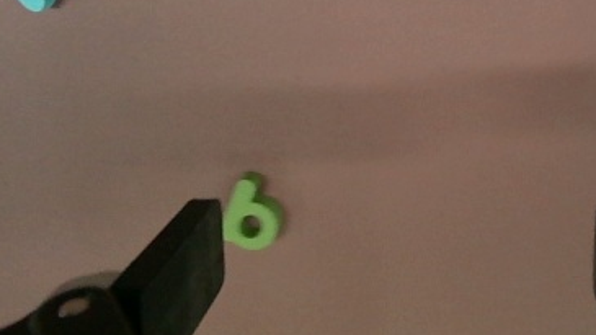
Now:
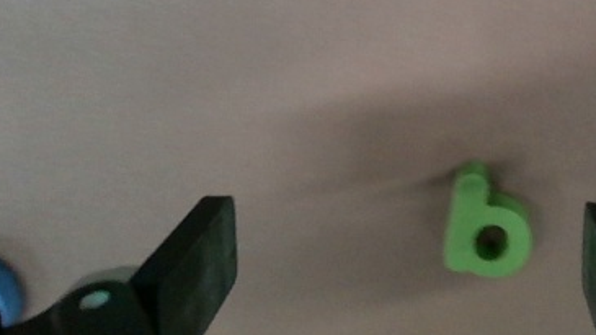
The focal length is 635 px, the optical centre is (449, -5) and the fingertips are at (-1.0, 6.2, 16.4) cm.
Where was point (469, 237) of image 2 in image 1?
[237, 220]
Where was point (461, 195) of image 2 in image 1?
[237, 192]
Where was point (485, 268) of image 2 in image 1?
[245, 242]
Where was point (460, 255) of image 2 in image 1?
[231, 231]
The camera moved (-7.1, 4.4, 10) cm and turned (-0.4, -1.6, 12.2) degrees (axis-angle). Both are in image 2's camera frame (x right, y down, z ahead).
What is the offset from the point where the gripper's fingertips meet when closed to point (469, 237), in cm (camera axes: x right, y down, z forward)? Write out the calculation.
Same point in image 1: (237, 220)
Lens distortion: small
With the camera's turn undone = (237, 220) rotated by (0.4, 1.6, -12.2) degrees = (308, 251)
Parallax in x = 308 − 469 = -161 px
Pixels from centre = 308 − 449 = -141 px
Depth = (focal length × move right − pixels from centre × move ahead) / parallax = (635 × (-7.1) − (-141) × 10) / (-161) = (-4508.5 − (-1410)) / (-161) = -3098.5 / (-161) = 19.2 cm
Right of the camera = (x − centre x) × depth / focal length = (469 − 449) × 19.2 / 635 = 0.6 cm
Down from the camera = (y − centre y) × depth / focal length = (237 − (-5)) × 19.2 / 635 = 7.3 cm
From the fingertips = (right, down, depth) − fingertips = (0.6, 7.3, 19.2) − (-1.0, 6.2, 16.4) = (1.6, 1.1, 2.8) cm
If I closed now, would that point be between the fingertips? no
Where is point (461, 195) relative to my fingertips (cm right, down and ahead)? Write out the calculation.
Same point in image 1: (237, 192)
Lens distortion: small
With the camera's turn undone = (237, 192) rotated by (0.4, 1.6, -12.2) degrees = (302, 224)
Parallax in x = 302 − 461 = -159 px
Pixels from centre = 302 − 449 = -147 px
Depth = (focal length × move right − pixels from centre × move ahead) / parallax = (635 × (-7.1) − (-147) × 10) / (-159) = (-4508.5 − (-1470)) / (-159) = -3038.5 / (-159) = 19.1 cm
Right of the camera = (x − centre x) × depth / focal length = (461 − 449) × 19.1 / 635 = 0.4 cm
Down from the camera = (y − centre y) × depth / focal length = (195 − (-5)) × 19.1 / 635 = 6.0 cm
From the fingertips = (right, down, depth) − fingertips = (0.4, 6.0, 19.1) − (-1.0, 6.2, 16.4) = (1.4, -0.2, 2.7) cm
If I closed now, would that point be between the fingertips? no
